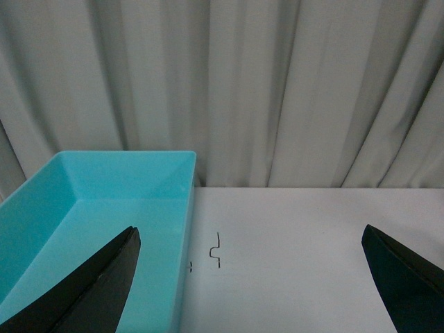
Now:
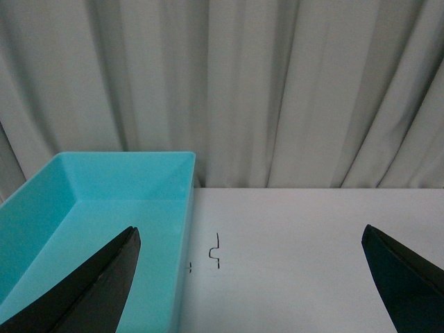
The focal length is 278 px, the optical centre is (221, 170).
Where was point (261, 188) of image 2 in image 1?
[262, 187]
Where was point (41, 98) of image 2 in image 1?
[41, 96]
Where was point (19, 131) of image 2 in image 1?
[20, 130]
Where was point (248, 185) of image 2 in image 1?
[249, 184]
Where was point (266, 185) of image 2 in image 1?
[266, 185]
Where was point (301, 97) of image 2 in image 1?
[302, 97]
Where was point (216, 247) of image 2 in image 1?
[217, 246]
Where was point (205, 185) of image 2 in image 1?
[205, 184]
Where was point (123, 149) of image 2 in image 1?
[123, 148]
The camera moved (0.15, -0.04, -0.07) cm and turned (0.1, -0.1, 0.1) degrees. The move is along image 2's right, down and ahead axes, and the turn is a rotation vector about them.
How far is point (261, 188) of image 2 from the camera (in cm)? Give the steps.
In image 1: (262, 187)
Lens distortion: small
Without the rotation = (262, 187) rotated by (-0.1, 0.1, -0.1) degrees = (263, 187)
Parallax in x = 263 - 261 = 2 px, too small to triangulate
Depth ≈ 56.8 cm
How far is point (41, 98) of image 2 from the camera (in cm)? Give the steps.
In image 1: (41, 96)
Lens distortion: small
Without the rotation = (41, 96) rotated by (-0.1, 0.1, -0.1) degrees = (42, 97)
Parallax in x = 42 - 41 = 1 px, too small to triangulate
Depth ≈ 46.2 cm
